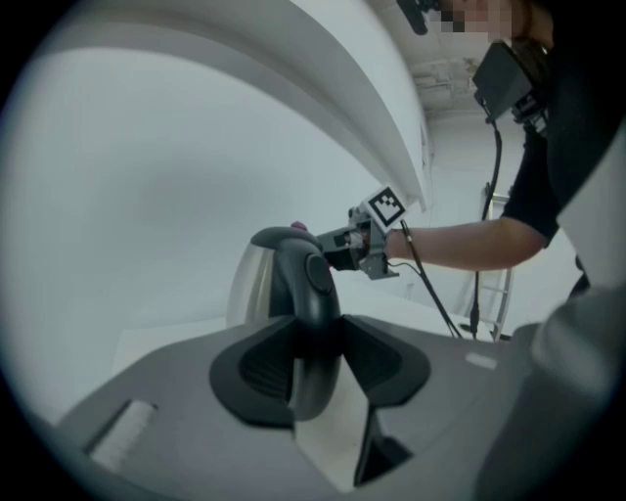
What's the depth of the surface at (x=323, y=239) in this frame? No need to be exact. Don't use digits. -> Twenty-three centimetres.
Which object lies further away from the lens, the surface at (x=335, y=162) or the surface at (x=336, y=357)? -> The surface at (x=335, y=162).
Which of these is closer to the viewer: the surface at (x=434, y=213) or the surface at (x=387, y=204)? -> The surface at (x=387, y=204).
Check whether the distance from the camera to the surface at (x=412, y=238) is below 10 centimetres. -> No.
